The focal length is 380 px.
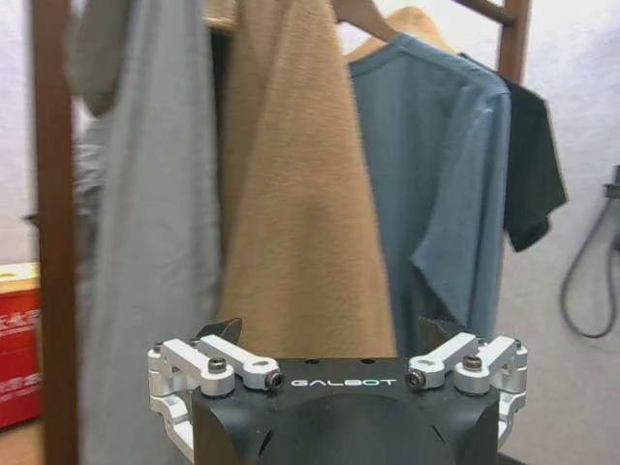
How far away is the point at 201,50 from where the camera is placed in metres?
0.286

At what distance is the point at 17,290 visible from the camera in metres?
1.444

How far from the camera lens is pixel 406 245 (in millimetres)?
562

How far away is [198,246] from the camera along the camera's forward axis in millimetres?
298

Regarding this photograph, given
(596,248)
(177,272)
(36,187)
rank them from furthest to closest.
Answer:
(596,248) → (36,187) → (177,272)

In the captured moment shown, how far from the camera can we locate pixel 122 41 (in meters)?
0.353

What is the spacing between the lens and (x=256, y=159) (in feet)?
1.084

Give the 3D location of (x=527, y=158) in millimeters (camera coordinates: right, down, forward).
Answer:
(302, -111, 529)

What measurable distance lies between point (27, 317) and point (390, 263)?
1556 mm

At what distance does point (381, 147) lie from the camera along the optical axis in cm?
55.3

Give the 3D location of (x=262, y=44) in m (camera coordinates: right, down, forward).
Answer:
(-0.046, -0.179, 0.351)

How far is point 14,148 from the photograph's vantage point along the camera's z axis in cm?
161.3

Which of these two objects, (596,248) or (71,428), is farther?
(596,248)

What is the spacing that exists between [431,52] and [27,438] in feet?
6.295

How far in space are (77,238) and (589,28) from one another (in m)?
1.644

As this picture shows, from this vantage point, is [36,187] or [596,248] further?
[596,248]

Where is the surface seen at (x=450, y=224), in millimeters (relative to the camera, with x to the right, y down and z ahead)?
(177, -17, 485)

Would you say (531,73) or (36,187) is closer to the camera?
(36,187)

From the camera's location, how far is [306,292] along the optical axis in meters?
0.322

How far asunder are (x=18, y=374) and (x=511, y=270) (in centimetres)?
197.1

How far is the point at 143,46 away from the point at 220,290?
20.5 cm

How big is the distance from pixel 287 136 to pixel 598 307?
1444 millimetres

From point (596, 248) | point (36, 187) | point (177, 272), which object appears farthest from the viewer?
point (596, 248)
